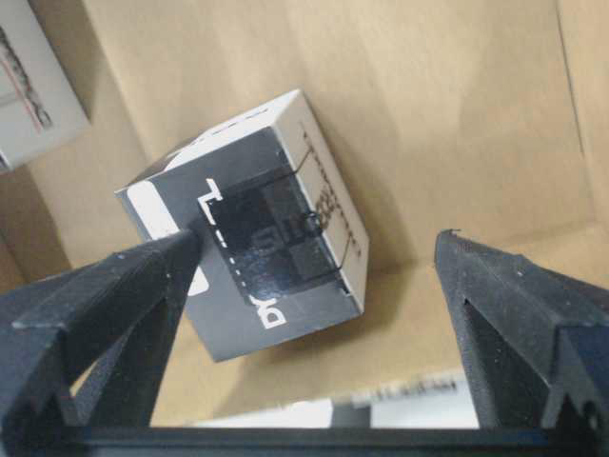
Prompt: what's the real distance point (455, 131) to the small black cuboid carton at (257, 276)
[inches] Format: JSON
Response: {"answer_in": 3}

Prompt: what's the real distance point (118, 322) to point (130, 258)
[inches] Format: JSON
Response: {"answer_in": 1}

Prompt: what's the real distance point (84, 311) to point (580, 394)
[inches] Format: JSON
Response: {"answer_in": 3}

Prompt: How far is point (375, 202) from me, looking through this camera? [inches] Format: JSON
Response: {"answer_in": 8}

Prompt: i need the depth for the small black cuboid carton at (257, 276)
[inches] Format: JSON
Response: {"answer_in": 6}

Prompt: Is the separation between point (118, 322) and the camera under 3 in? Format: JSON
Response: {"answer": false}

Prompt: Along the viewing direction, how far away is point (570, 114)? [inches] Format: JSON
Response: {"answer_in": 7}

